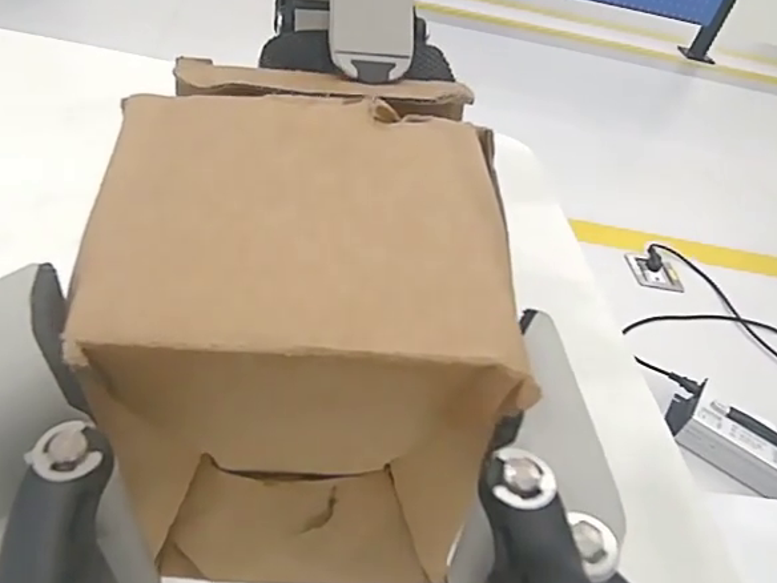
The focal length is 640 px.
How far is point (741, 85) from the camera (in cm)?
268.8
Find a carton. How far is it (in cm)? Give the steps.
Position in the image: (288, 245)
Edge pixels: (63, 333), (524, 345)
Apparent span = √((524 − 63)² + (345 − 333)²) = 461 px
Real span ≈ 6.8 cm
Depth = focal length × real span ÷ apparent span = 640 × 6.8 ÷ 461 = 9.4 cm
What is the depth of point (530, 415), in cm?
9.9
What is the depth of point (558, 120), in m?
2.188
